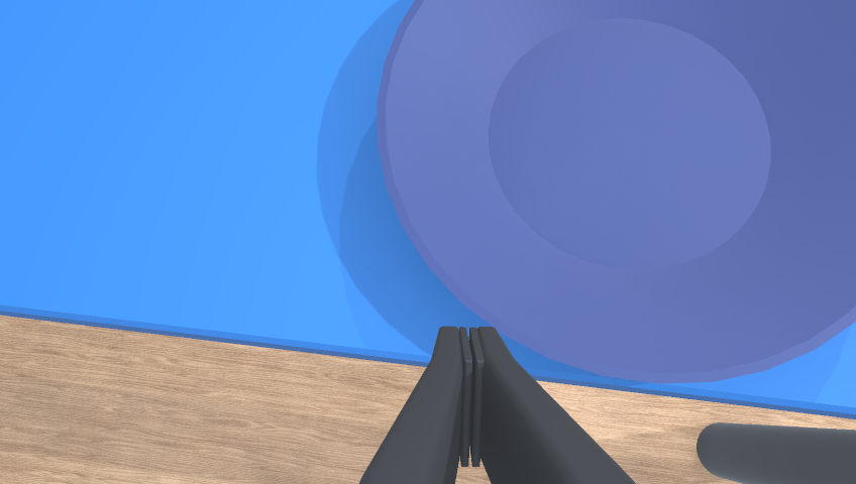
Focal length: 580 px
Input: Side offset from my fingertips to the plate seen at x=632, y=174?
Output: I'd say 6.4 cm to the right.
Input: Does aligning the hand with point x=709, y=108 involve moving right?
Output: Yes.
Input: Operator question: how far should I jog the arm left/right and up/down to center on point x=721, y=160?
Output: 9.5 cm to the right and 4.4 cm up, roughly.
